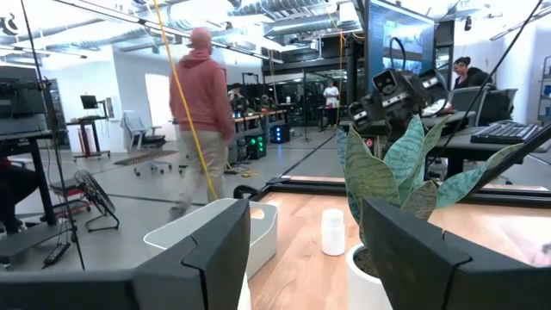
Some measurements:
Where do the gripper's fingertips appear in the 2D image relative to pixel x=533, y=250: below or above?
above
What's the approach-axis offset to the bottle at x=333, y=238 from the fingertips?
12.1 in
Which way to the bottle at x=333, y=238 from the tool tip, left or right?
right
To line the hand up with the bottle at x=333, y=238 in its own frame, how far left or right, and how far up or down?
3.3 in to the right / 9.3 in down
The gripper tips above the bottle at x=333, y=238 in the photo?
yes
